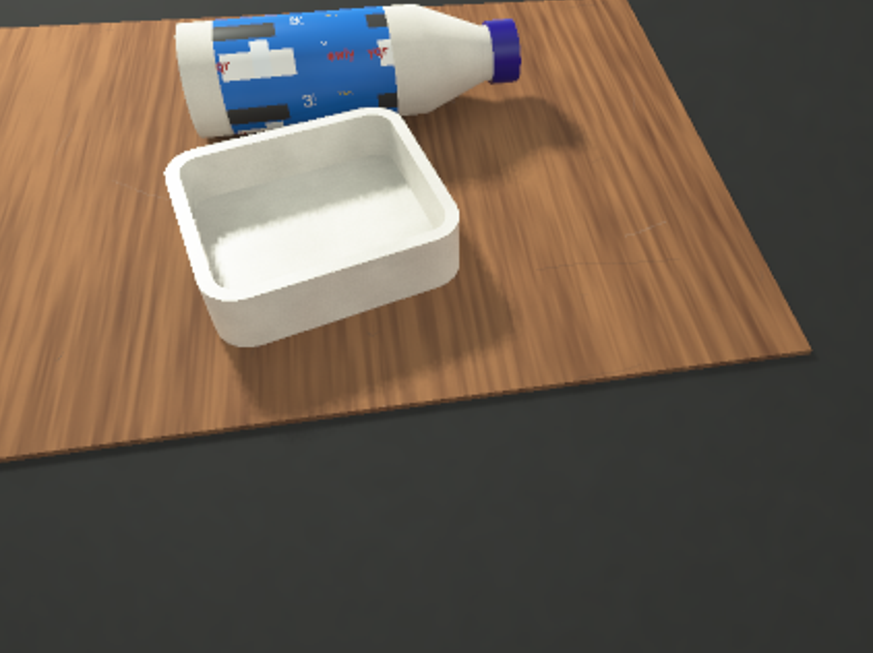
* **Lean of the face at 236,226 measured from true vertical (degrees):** 90
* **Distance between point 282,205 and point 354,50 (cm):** 7.6
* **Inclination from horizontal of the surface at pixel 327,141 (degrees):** 90
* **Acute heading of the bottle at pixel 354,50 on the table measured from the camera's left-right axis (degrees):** 11
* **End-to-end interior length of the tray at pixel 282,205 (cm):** 9.0
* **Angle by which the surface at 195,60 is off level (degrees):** 36
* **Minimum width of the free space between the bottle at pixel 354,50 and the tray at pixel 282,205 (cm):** 1.1
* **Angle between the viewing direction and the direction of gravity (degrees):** 37
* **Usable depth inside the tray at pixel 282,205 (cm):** 2.3
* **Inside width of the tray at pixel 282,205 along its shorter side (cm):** 7.7
